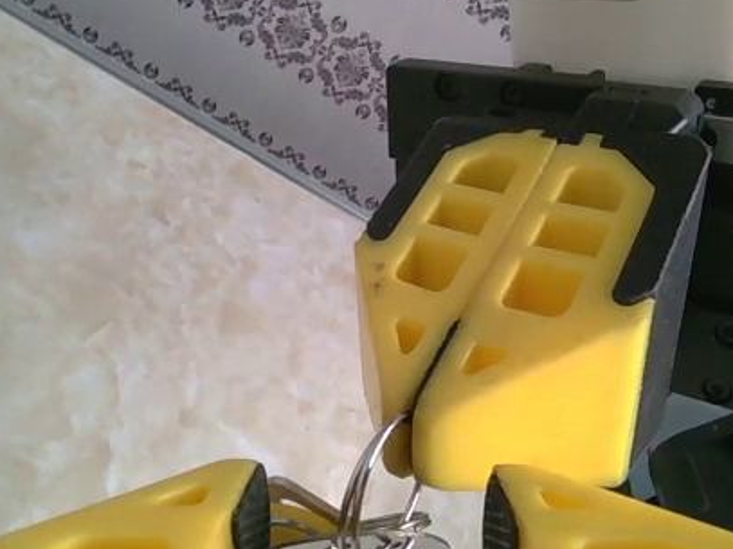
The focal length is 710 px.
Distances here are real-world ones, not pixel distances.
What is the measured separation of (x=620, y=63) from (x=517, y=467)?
3.98 inches

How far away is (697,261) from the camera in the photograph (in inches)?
5.85

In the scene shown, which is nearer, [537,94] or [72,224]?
[537,94]

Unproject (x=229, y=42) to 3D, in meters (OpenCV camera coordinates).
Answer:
(-0.119, -0.202, 0.605)

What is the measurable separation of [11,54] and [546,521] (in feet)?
1.739

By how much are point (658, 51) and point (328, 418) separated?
33.8 centimetres

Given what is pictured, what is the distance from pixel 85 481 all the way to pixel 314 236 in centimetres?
26.4

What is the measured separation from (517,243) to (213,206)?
0.419 meters

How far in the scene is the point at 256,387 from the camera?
1.404ft

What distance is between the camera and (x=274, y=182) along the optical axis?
0.568 meters

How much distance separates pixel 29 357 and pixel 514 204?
315 millimetres

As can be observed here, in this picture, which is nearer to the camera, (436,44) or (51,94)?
(51,94)

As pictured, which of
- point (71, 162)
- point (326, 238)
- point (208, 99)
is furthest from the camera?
point (208, 99)

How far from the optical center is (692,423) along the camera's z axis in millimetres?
422

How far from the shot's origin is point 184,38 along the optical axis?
23.95 inches

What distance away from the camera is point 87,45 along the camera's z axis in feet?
2.033

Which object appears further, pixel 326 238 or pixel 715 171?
pixel 326 238

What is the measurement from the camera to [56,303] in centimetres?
39.0

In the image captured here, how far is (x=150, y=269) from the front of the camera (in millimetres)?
441

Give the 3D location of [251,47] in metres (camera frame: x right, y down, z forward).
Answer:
(-0.100, -0.197, 0.607)

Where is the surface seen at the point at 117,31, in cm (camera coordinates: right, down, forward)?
(-21.8, -21.4, 61.2)

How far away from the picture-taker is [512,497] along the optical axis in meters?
0.081

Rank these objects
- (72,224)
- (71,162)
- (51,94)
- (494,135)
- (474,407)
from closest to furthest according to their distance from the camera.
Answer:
(474,407), (494,135), (72,224), (71,162), (51,94)
